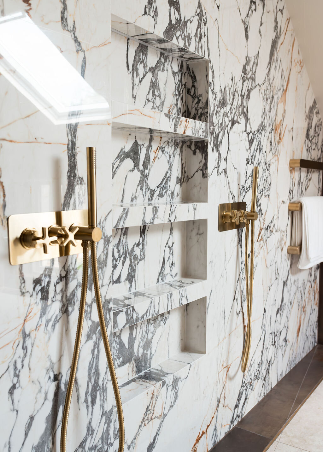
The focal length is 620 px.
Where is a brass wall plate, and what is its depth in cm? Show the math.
Position in the image: (38, 224)
Edge pixels: (9, 245), (87, 219)
Span in pixels = √((87 − 9)² + (245 − 219)²) = 82 px
True span ≈ 20.0 cm
Depth = focal length × true span ÷ span in pixels = 620 × 20.0 ÷ 82 = 151.2 cm
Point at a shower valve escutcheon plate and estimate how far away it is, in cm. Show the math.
Position in the image: (48, 235)
Edge pixels: (8, 241), (99, 227)
Span in pixels = √((99 − 8)² + (241 − 227)²) = 92 px
True span ≈ 22.4 cm
Depth = focal length × true span ÷ span in pixels = 620 × 22.4 ÷ 92 = 151.0 cm
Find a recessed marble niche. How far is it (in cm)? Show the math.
Position in the image: (159, 210)
Edge pixels: (114, 432), (159, 39)
Span in pixels = √((159 − 114)² + (432 − 39)²) = 396 px
True span ≈ 127.4 cm
Depth = focal length × true span ÷ span in pixels = 620 × 127.4 ÷ 396 = 199.5 cm
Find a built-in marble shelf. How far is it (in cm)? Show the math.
Position in the image: (156, 123)
Edge pixels: (112, 114), (208, 133)
Span in pixels = √((208 − 112)² + (133 − 114)²) = 98 px
True span ≈ 29.4 cm
Depth = focal length × true span ÷ span in pixels = 620 × 29.4 ÷ 98 = 186.0 cm
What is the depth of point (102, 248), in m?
1.669
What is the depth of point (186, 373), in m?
2.048
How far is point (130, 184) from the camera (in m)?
1.921
